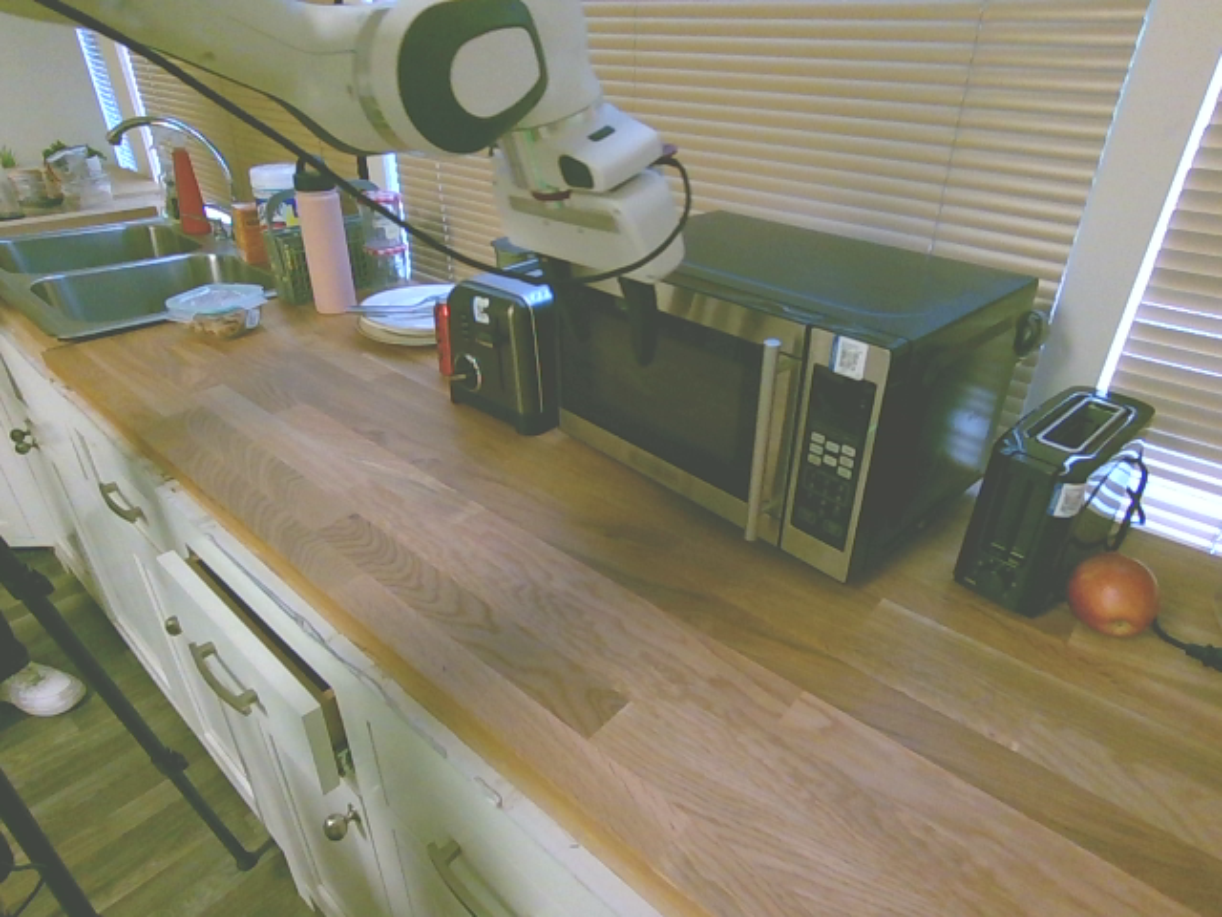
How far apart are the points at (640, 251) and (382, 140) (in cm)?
19.4
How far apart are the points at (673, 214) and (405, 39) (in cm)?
21.4
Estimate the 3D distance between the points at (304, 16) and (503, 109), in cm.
15.4
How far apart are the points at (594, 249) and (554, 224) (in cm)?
4.9
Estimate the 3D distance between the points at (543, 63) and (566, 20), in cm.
4.4
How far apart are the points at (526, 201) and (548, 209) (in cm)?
3.1
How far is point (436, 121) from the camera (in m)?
0.460
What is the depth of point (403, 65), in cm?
44.2
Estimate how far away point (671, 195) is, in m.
0.553
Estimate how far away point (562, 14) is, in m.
0.502
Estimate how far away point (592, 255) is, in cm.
61.5
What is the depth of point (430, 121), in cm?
46.0
